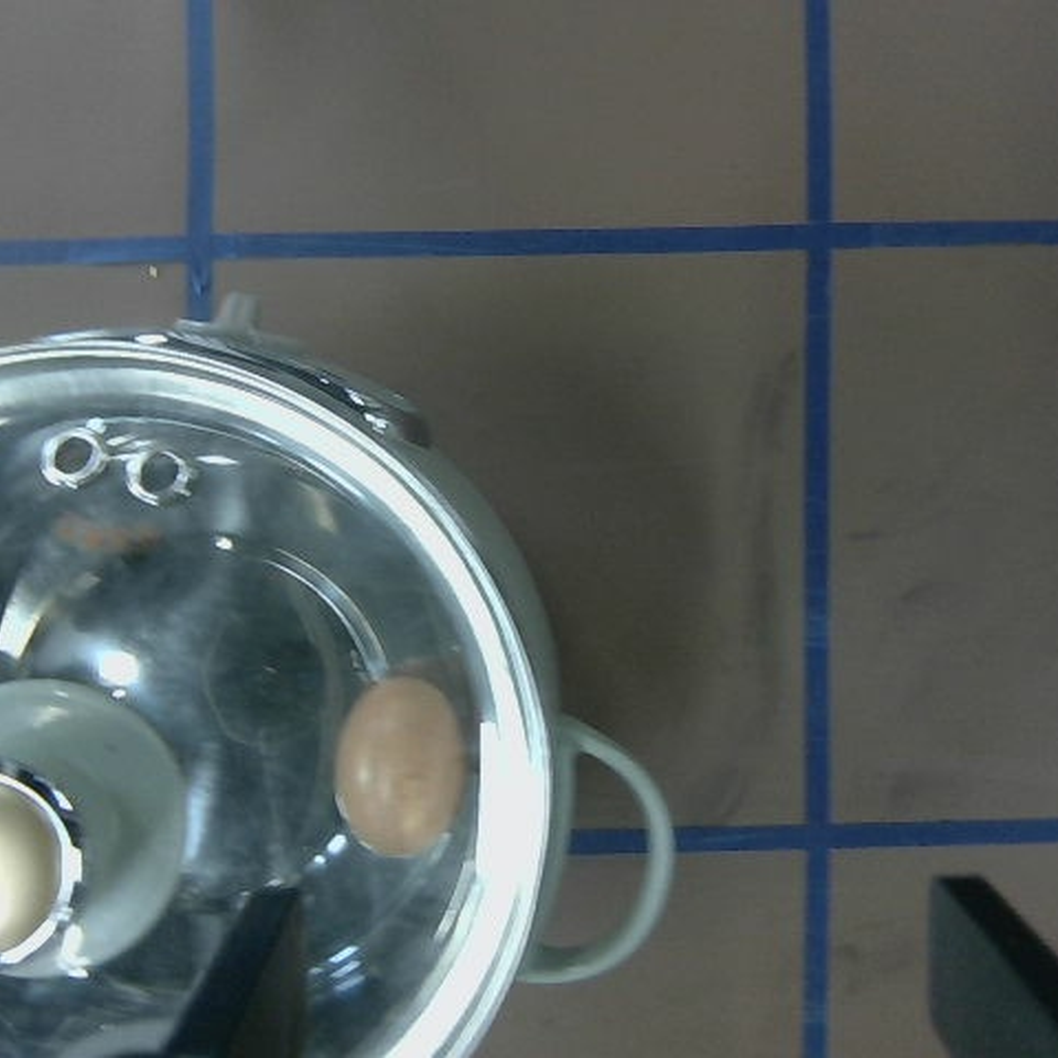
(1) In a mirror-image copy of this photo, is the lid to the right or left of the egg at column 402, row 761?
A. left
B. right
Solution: B.
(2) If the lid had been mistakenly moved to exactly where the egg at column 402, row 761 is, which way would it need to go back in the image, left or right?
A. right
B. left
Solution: B.
